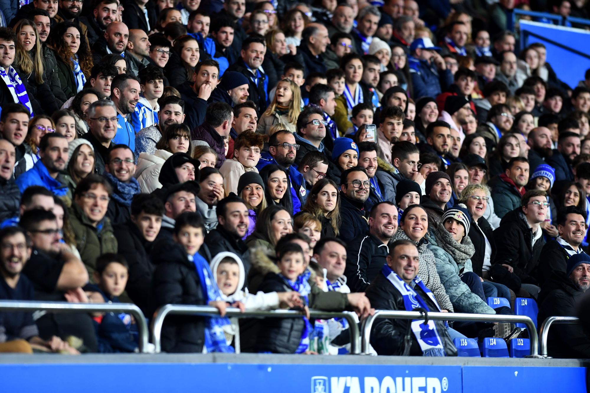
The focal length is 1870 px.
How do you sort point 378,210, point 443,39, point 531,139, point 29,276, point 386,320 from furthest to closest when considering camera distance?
point 443,39 → point 531,139 → point 378,210 → point 386,320 → point 29,276

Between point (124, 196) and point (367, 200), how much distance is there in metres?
6.04

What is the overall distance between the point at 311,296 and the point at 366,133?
30.1 ft

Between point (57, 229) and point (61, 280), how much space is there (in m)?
0.67

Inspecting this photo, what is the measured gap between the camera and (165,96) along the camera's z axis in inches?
734

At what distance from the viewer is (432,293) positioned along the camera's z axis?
15.3m

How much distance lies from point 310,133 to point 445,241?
112 inches

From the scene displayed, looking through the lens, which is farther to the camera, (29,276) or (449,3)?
(449,3)

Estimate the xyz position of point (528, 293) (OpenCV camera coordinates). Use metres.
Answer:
(2.36, 0.98, 18.84)

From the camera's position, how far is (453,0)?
39219 millimetres

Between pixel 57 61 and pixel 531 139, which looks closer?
pixel 57 61

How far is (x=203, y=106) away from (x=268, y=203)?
3.31m

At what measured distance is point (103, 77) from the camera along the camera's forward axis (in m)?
18.2

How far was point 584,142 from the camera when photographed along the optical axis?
2769cm

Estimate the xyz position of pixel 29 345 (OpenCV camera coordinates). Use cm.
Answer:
(-144, 81, 1014)

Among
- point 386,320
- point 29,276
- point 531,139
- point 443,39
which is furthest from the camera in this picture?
point 443,39

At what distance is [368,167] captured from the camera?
2009cm

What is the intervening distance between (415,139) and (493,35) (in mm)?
14643

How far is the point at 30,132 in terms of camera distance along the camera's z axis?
14.6 meters

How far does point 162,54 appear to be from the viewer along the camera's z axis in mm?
20922

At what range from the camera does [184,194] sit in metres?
13.5

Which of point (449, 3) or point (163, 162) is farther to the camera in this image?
point (449, 3)

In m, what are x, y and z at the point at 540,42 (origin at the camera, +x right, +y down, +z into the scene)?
(4.98, -3.13, 37.91)
